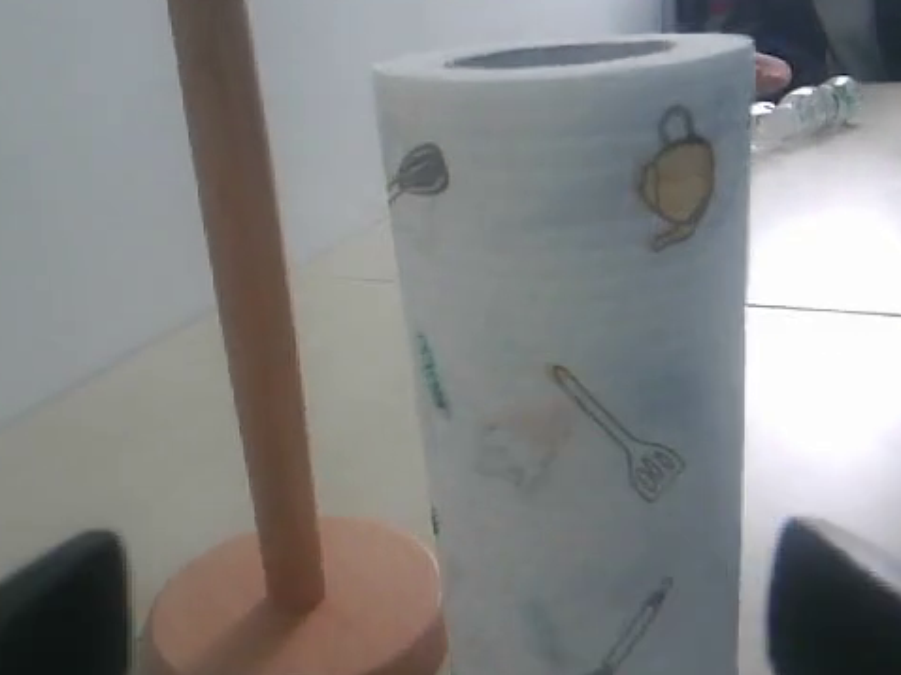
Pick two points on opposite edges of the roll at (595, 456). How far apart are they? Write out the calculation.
True size ~ 7.5 cm
Edges: (426, 456), (741, 456)
Apparent size = 741 - 426 = 315 px
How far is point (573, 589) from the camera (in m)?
0.216
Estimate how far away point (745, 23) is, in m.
1.828
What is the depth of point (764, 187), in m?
1.071
